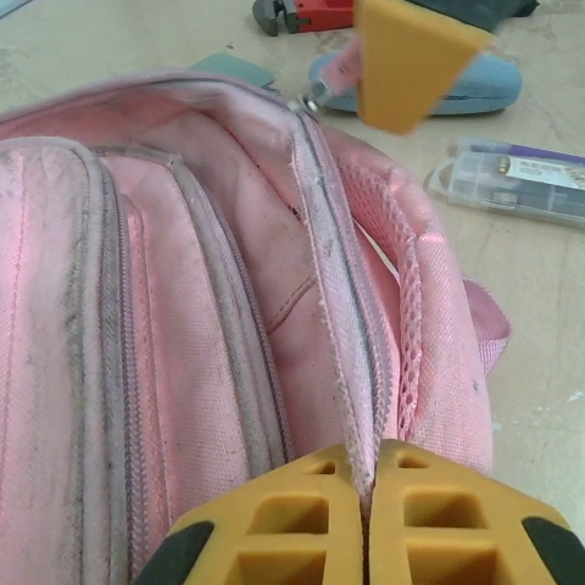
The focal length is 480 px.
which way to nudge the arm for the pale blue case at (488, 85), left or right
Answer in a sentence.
The pale blue case at (488, 85) is positioned to the gripper's right.

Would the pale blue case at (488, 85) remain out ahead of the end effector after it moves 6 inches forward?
yes

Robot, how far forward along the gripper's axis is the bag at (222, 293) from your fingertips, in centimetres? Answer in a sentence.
Counting only the direction the gripper points, the bag at (222, 293) is ahead of the jaw tips by 5.0 centimetres.

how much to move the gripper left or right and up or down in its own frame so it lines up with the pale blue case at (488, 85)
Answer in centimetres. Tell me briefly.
You'd move 9.1 centimetres to the right and 5.4 centimetres up.

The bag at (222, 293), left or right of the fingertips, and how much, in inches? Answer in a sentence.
The sideways correction needed to align the end effector with the bag at (222, 293) is 1.6 inches to the left.

